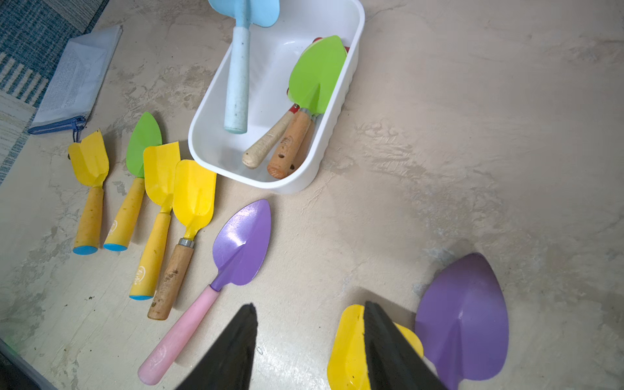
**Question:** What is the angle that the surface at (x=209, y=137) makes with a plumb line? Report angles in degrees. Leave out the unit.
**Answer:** 24

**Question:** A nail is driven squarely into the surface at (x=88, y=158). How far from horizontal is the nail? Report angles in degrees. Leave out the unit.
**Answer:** 78

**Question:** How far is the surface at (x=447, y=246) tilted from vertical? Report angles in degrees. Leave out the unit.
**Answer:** 90

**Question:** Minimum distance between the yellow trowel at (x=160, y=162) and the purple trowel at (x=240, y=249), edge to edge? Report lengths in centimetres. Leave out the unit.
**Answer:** 5

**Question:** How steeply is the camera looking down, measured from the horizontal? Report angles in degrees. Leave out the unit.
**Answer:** 69

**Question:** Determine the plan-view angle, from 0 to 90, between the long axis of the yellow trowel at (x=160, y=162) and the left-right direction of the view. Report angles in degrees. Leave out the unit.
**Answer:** 86

